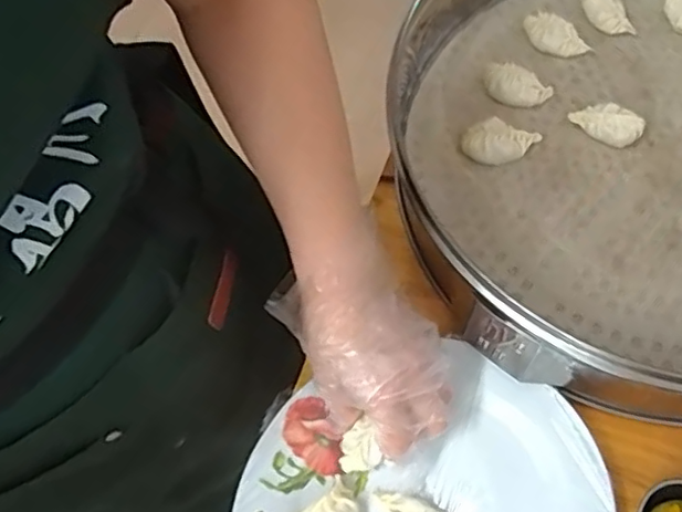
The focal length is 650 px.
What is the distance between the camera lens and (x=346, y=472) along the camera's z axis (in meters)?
0.48

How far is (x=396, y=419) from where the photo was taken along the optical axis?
1.409ft

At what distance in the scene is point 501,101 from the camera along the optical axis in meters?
0.62

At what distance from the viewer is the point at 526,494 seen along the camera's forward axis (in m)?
0.46

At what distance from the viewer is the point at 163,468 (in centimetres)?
52.5

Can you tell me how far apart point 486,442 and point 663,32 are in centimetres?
47.4

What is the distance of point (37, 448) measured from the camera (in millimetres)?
434

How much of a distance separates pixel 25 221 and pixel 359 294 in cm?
18.5

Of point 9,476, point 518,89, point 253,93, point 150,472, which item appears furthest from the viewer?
point 518,89

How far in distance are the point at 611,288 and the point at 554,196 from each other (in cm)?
10.2

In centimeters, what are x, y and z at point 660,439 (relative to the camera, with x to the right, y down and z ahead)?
(24.8, 14.3, 46.4)

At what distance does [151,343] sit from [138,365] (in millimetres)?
16

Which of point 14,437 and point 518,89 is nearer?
point 14,437

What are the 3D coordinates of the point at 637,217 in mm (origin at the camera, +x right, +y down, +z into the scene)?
(263, -35, 539)

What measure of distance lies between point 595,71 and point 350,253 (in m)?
0.38

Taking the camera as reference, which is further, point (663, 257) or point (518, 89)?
point (518, 89)

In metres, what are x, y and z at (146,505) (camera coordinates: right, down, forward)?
(-0.147, 0.197, 0.545)

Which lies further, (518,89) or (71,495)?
(518,89)

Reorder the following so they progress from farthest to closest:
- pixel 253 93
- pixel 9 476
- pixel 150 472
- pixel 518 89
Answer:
1. pixel 518 89
2. pixel 150 472
3. pixel 9 476
4. pixel 253 93

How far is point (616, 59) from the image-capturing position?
0.63 m

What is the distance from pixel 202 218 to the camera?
18.29 inches

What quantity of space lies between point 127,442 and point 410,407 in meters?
0.20

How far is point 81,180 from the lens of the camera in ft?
1.11
